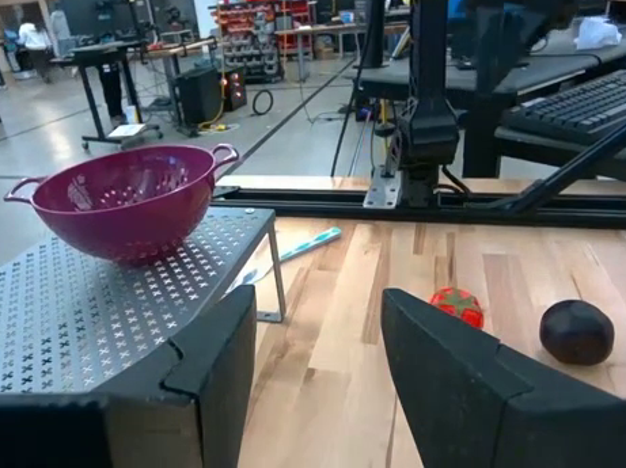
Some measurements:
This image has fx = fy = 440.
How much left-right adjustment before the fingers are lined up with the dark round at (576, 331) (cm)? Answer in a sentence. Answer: Lining my fingers up with the dark round at (576, 331) takes a sideways move of 24.7 centimeters right.
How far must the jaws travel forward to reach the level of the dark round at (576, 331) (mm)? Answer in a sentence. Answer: The forward offset of the dark round at (576, 331) from the gripper's fingertips along the approach axis is 229 millimeters.
